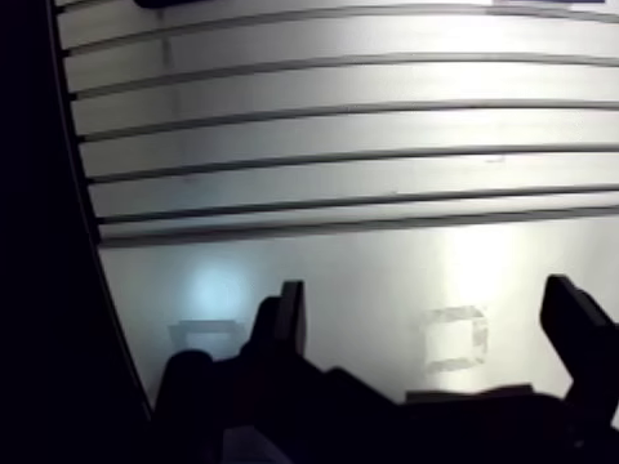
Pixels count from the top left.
**Let me know the depth of the point at column 169, row 321. Reply in plain English.**
Estimated at 58.9 cm.

**Kindly provide the distance between the point at column 369, row 187 and the point at column 472, row 130. Reply in plain English.**
I get 12.6 cm.

**Which is at less depth: the point at column 369, row 187 or the point at column 463, row 370? Reply in plain English.**
It's the point at column 369, row 187.

**Estimate how far from the lens the point at column 472, row 130 is. Reply in plain English.**
Maybe 49.1 cm.

**What's the z-distance of the point at column 141, row 212 from the camera? Reply in plain English.**
It's about 54.3 cm away.

**How far does the camera sit from the point at column 321, row 219? Reply in plain English.**
53.9 cm, roughly.

**The point at column 580, row 160 — depth? Reply in plain English.**
It's about 49.5 cm away.

